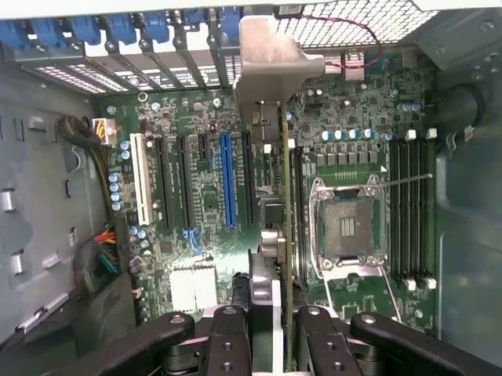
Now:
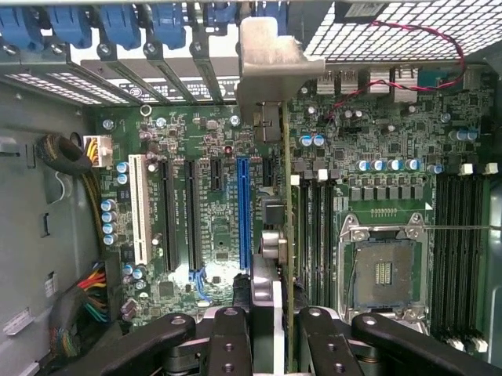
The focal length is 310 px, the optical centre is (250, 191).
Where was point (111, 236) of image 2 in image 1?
[118, 203]
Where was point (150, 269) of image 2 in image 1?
[151, 231]
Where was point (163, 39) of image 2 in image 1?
[153, 36]
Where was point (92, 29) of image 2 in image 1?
[101, 31]
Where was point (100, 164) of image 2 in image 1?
[106, 142]
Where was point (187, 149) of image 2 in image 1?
[179, 128]
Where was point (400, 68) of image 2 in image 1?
[348, 52]
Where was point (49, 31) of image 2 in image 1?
[69, 34]
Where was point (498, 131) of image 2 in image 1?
[438, 102]
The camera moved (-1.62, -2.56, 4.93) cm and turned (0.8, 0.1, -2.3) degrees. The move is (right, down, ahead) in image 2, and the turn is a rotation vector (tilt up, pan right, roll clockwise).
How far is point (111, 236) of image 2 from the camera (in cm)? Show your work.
In image 1: (118, 203)
Lens distortion: small
Corrected for the turn = (118, 203) rotated by (-0.8, -0.1, 2.3) degrees = (117, 202)
Shift in y = 202 - 236 = -34 px
Pixels from centre = 202 - 191 = 11 px
Depth = (focal length × move down - pixels from centre × move ahead) / shift = (310 × (-2.56) - 11 × 4.93) / (-34) = (-793.6 - 54.23) / (-34) = -847.83 / (-34) = 24.9 cm
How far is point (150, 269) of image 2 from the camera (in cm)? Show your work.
In image 1: (151, 231)
Lens distortion: small
Corrected for the turn = (151, 231) rotated by (-0.8, -0.1, 2.3) degrees = (149, 231)
Shift in y = 231 - 269 = -38 px
Pixels from centre = 231 - 191 = 40 px
Depth = (focal length × move down - pixels from centre × move ahead) / shift = (310 × (-2.56) - 40 × 4.93) / (-38) = (-793.6 - 197.2) / (-38) = -990.8 / (-38) = 26.1 cm
